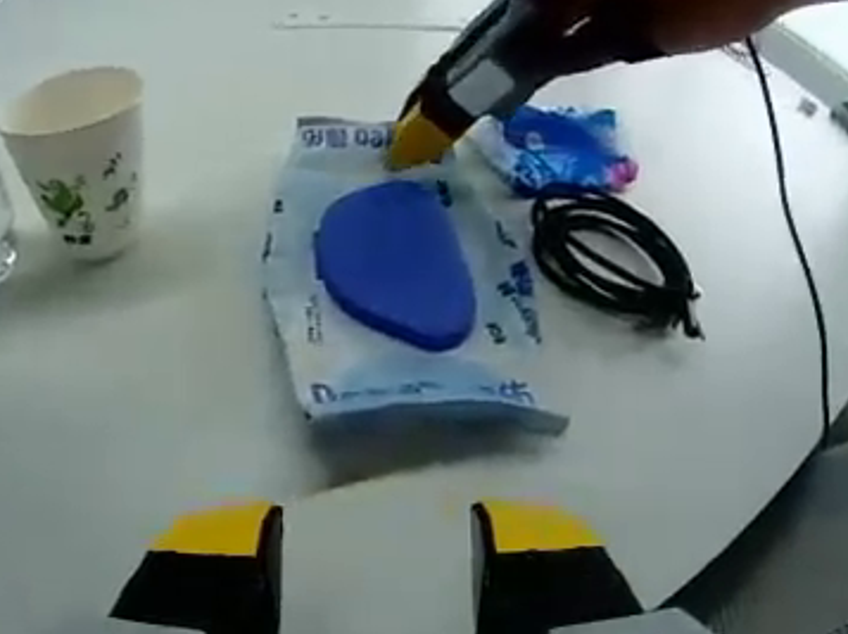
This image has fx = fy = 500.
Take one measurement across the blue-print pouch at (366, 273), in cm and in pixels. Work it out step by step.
Real size ≈ 13.4 cm
Edge pixels: (264, 269), (532, 280)
Apparent size = √((532 − 264)² + (280 − 269)²) = 268 px
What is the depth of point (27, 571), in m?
0.12
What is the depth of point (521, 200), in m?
0.31
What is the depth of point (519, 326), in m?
0.22
